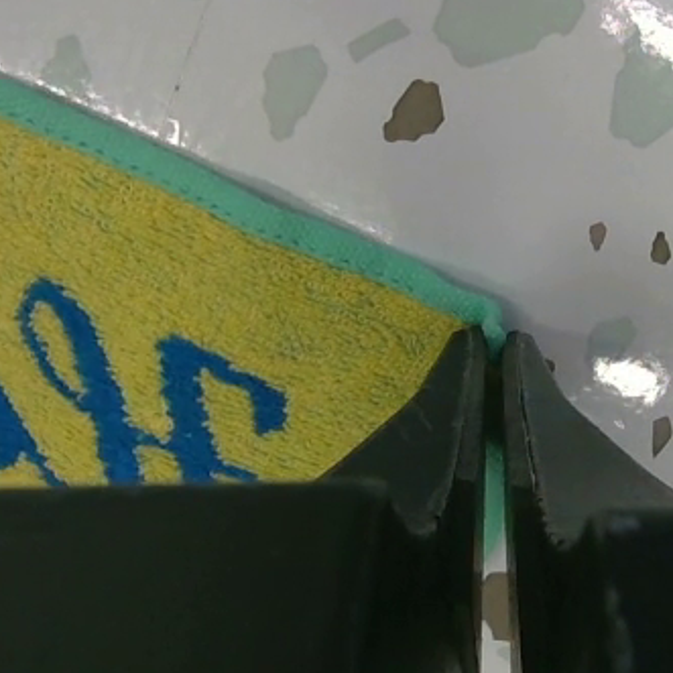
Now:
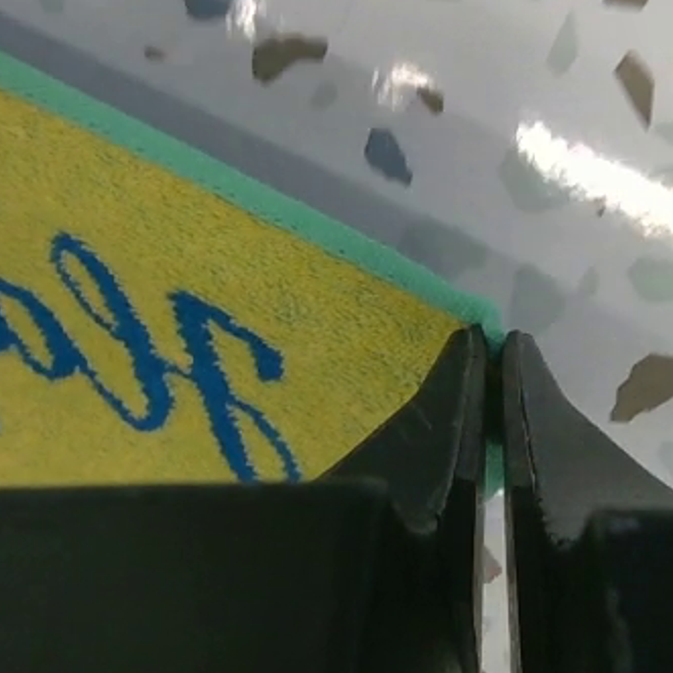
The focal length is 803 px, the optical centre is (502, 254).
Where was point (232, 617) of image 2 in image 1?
on the gripper
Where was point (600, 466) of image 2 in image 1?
on the gripper
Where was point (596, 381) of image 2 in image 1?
out of view
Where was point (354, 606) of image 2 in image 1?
on the gripper
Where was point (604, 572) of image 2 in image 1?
on the gripper
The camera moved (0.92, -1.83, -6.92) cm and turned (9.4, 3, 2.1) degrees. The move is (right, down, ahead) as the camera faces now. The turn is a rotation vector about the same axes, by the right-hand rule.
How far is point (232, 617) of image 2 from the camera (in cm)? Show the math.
Same point in image 1: it moves with the camera, so can't triangulate
Depth ≈ 3.0 cm
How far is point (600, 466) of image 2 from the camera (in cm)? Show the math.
Same point in image 1: it moves with the camera, so can't triangulate
Depth ≈ 8.4 cm
